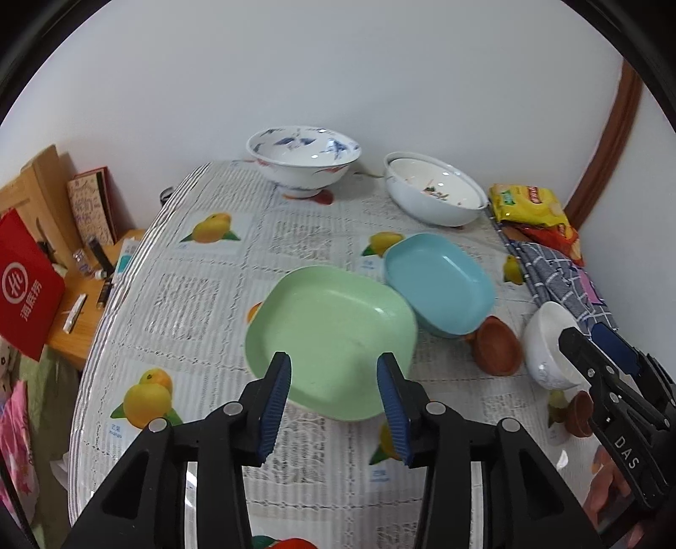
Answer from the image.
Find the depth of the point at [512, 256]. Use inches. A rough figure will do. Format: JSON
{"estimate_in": 15}
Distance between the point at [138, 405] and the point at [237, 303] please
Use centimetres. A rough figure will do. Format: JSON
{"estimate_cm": 15}
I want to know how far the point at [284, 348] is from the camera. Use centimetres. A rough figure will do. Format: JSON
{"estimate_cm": 23}
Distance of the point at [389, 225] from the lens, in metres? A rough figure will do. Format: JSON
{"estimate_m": 0.38}
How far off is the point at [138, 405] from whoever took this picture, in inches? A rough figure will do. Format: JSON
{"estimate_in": 7}
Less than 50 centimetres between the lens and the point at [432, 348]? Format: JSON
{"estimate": true}
